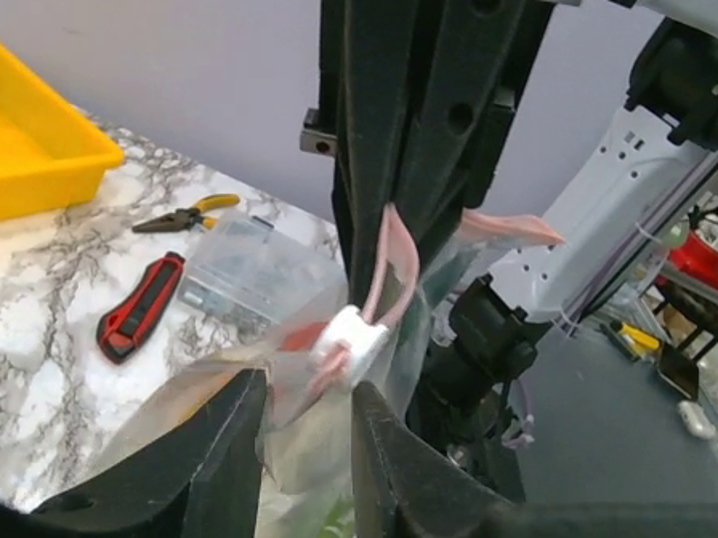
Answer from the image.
Distance, the spot at 130,189 to the white slider at 350,345 (centimetres)? Number only.
Answer: 58
camera to the spot at 412,164 longer than camera to the spot at 80,216?
Answer: No.
closer to camera: the white slider at 350,345 or the spot at 130,189?
Answer: white slider at 350,345
How far is the spot at 412,164 to the spot at 80,216 (centimetres)? Number only.
Answer: 51
